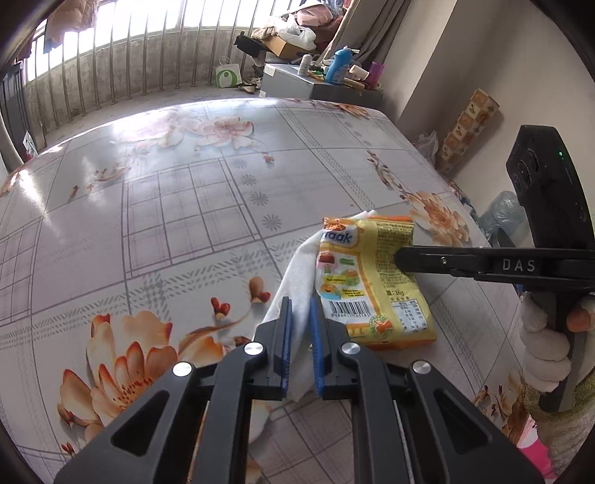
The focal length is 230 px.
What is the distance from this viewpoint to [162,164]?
0.162 m

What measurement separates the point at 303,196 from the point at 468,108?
154.9 cm

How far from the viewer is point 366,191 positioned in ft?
0.683

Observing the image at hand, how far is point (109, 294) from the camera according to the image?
96mm

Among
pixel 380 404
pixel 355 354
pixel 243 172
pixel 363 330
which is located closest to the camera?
pixel 380 404

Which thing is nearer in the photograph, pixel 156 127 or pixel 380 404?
pixel 380 404

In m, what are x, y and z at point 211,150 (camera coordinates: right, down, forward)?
(-0.079, -0.091, 0.184)

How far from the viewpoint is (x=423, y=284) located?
0.529 ft

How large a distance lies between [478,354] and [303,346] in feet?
0.526

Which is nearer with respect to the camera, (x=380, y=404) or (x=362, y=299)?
(x=380, y=404)

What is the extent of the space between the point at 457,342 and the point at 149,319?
21.3cm

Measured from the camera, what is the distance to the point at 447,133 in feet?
3.876

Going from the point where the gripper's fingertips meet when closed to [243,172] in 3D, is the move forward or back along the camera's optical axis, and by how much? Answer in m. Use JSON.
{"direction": "forward", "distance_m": 0.047}

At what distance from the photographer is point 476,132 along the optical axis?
0.990 meters

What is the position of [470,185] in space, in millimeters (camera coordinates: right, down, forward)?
(1281, -481, 1284)

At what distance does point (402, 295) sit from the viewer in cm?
12.5

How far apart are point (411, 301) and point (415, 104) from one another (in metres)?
1.370

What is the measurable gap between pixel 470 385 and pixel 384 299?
11.9 centimetres

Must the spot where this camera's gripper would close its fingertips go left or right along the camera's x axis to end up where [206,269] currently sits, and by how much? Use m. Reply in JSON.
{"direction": "left", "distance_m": 0.052}

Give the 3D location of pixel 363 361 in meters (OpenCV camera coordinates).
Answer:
(0.022, 0.037, 0.068)

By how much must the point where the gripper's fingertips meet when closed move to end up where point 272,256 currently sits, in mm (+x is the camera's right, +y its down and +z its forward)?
(-15, -31, 10)

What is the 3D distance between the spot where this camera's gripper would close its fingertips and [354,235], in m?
0.056

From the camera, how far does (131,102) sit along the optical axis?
1.155 m

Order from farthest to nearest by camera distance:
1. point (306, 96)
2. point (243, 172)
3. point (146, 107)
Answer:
point (146, 107), point (306, 96), point (243, 172)

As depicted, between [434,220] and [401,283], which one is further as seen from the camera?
[434,220]

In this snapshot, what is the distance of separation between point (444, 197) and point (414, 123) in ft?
4.049

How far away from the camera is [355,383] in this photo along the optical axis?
0.062 m
